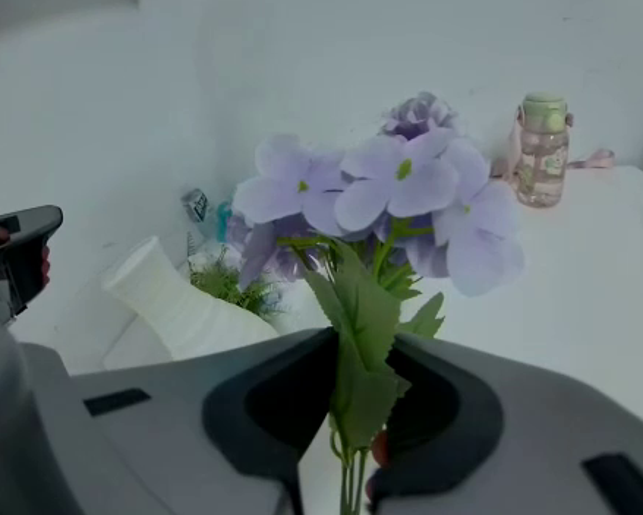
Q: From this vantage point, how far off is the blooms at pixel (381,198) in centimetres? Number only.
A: 8.4
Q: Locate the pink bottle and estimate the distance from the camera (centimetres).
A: (542,152), 19.8 centimetres
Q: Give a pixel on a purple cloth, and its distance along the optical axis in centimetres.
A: Not in frame
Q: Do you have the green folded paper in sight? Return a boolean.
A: False
